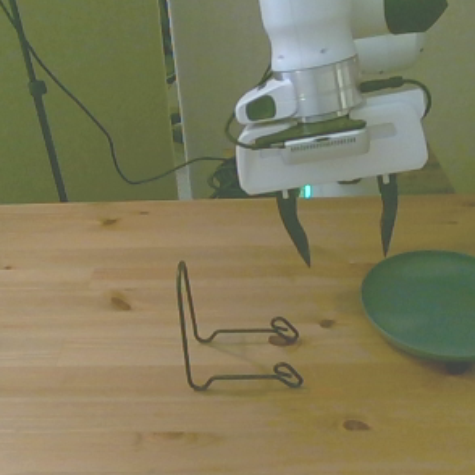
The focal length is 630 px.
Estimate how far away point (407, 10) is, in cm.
62.7
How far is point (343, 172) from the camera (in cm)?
66.7
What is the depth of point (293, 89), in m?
0.617
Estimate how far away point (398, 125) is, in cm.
63.9
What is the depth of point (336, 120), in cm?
63.6
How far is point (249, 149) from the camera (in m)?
0.668
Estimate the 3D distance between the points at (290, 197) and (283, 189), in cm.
1.2
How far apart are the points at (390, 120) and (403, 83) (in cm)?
3.8
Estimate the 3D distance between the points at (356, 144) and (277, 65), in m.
0.115
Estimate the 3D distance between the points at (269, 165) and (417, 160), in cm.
15.4
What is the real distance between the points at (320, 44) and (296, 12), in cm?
3.7
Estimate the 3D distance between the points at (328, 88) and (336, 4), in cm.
7.6
